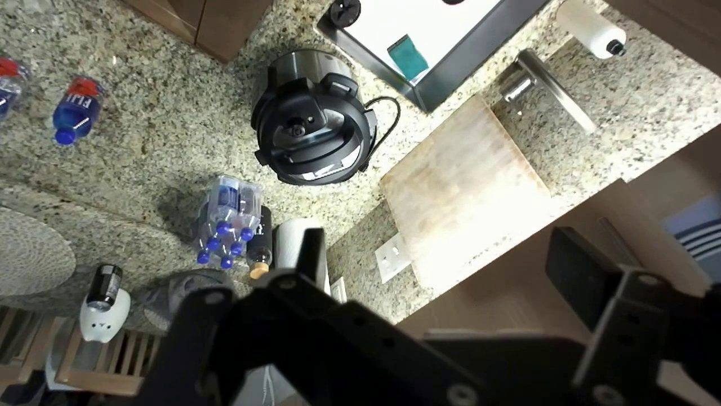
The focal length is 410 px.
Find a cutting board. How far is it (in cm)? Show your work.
Position in the image: (462, 186)
Edges: (401, 237), (520, 151)
Span in pixels = sqrt((520 - 401)^2 + (237 - 151)^2) = 147 px
Physical span ≈ 37.1 cm
Depth = focal length * physical span / span in pixels = 410 * 37.1 / 147 = 103.5 cm
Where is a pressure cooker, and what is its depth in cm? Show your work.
Position in the image: (310, 124)
Edges: (265, 88), (369, 161)
Span in pixels = sqrt((369 - 265)^2 + (161 - 88)^2) = 127 px
Physical span ≈ 25.3 cm
Depth = focal length * physical span / span in pixels = 410 * 25.3 / 127 = 81.7 cm
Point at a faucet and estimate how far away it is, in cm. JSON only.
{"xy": [555, 93], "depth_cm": 72.7}
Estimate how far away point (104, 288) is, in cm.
109.9
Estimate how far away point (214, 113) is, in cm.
100.1
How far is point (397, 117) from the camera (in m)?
1.093
